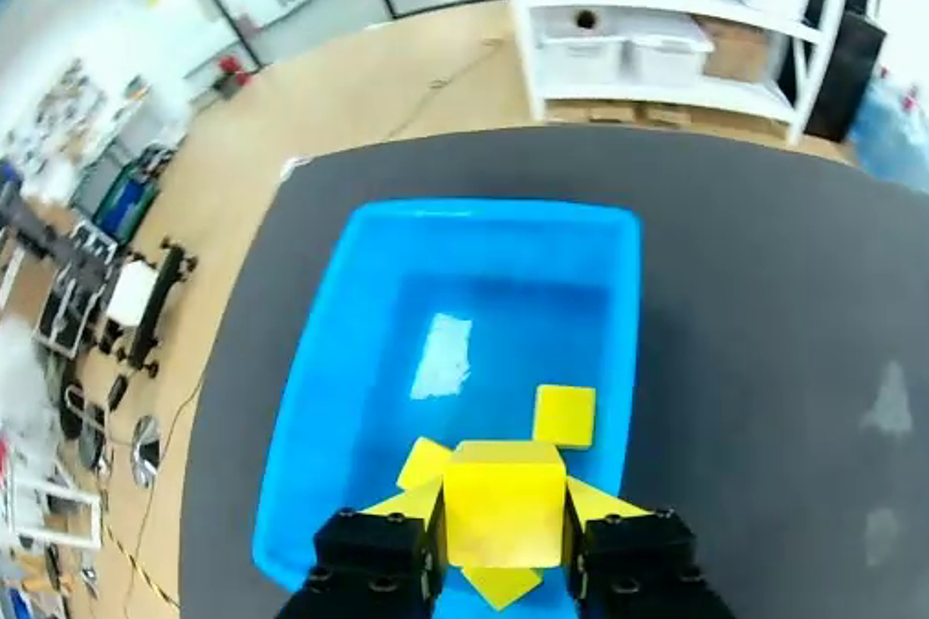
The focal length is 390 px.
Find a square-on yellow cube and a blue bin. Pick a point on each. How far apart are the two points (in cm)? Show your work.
Square-on yellow cube: pixel (565, 409), depth ≈ 20.1 cm
Blue bin: pixel (455, 304), depth ≈ 26.1 cm
Difference in the image plane ≈ 8.9 cm
Depth difference = 26.1 − 20.1 = 6.0 cm
Distance = √(difference in the image plane² + depth difference²) = √(8.9² + 6.0²) = 10.7 cm
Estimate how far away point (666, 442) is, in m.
0.21
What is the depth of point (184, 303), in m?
1.36
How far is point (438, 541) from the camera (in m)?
0.10
